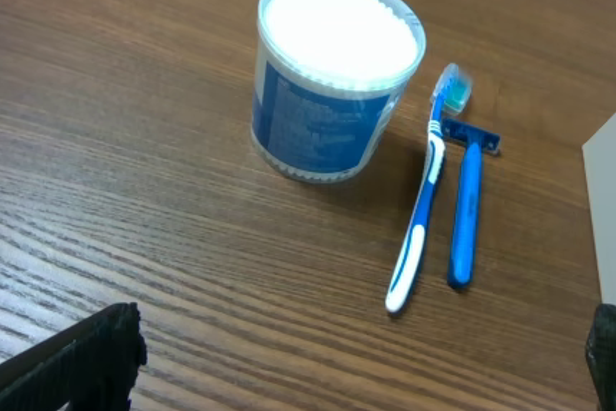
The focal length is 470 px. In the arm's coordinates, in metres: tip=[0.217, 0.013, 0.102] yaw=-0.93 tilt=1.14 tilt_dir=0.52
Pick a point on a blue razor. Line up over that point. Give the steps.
Blue razor: at (479, 141)
Where the gripper would land: below the image
Error right in the image ≈ 0.105 m
Error up in the image ≈ 0.167 m
Image right, in the arm's axes = (cos(yaw), sin(yaw)) = (cos(-0.93), sin(-0.93)) = (0.598, -0.802)
Image up, in the arm's axes = (-sin(yaw), cos(yaw)) = (0.802, 0.598)
Move = error right × image right + error up × image up = 0.105 × (0.598, -0.802) + 0.167 × (0.802, 0.598) = (0.197, 0.016) m
Target = tip + move = (0.217, 0.013) + (0.197, 0.016) = (0.414, 0.029) m
Length of the move = √(0.197² + 0.016²) = 0.198 m
Lined up before moving (within 0.02 m)? 0.198 ≥ 0.02, so no
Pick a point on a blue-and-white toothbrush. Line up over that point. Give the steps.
Blue-and-white toothbrush: at (450, 95)
Where the gripper would land: below the image
Error right in the image ≈ 0.089 m
Error up in the image ≈ 0.205 m
Image right, in the arm's axes = (cos(yaw), sin(yaw)) = (cos(-0.93), sin(-0.93)) = (0.598, -0.802)
Image up, in the arm's axes = (-sin(yaw), cos(yaw)) = (0.802, 0.598)
Move = error right × image right + error up × image up = 0.089 × (0.598, -0.802) + 0.205 × (0.802, 0.598) = (0.218, 0.051) m
Target = tip + move = (0.217, 0.013) + (0.218, 0.051) = (0.435, 0.064) m
Length of the move = √(0.218² + 0.051²) = 0.224 m
Lined up before moving (within 0.02 m)? 0.224 ≥ 0.02, so no
